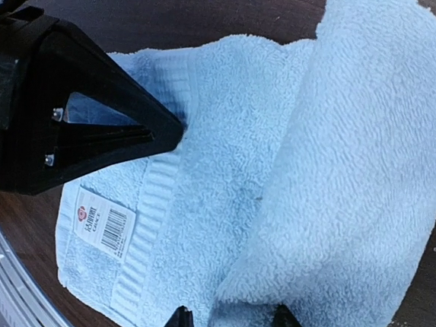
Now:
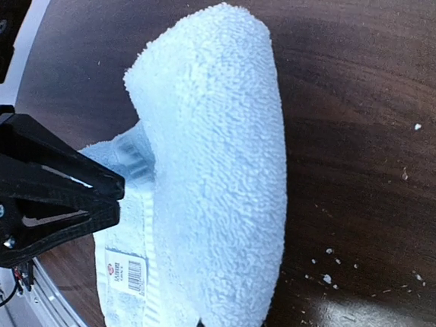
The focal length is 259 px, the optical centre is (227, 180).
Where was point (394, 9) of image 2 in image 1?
out of view
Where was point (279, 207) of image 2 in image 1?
moved
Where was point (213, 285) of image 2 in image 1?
moved
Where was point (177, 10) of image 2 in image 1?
out of view
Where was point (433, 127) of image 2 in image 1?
out of view
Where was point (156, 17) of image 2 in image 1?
out of view
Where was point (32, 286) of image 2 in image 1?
out of view
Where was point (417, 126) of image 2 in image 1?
out of view
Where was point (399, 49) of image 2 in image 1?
out of view
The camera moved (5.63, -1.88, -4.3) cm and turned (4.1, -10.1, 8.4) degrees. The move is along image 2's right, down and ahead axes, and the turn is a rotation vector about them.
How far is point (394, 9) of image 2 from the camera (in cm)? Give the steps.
In image 1: out of view, so can't triangulate
Estimated depth ≈ 10.3 cm
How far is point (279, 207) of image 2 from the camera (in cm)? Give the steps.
In image 1: it moved, so can't triangulate
Estimated depth ≈ 6.8 cm
